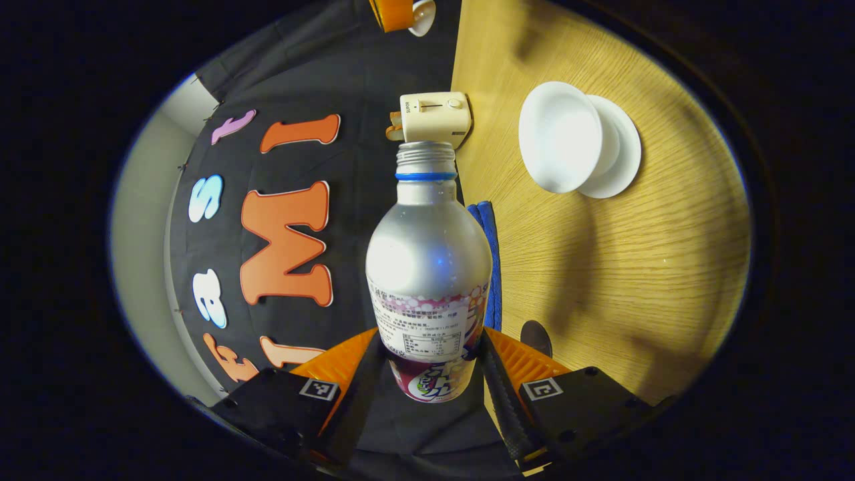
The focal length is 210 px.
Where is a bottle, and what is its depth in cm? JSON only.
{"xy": [429, 262], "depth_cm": 8.3}
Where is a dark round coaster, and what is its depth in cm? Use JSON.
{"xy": [532, 335], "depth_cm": 24.7}
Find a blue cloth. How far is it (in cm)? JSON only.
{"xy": [482, 211], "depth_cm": 39.6}
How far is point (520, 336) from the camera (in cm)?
28.2
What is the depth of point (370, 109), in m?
0.472
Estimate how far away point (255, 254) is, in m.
0.480
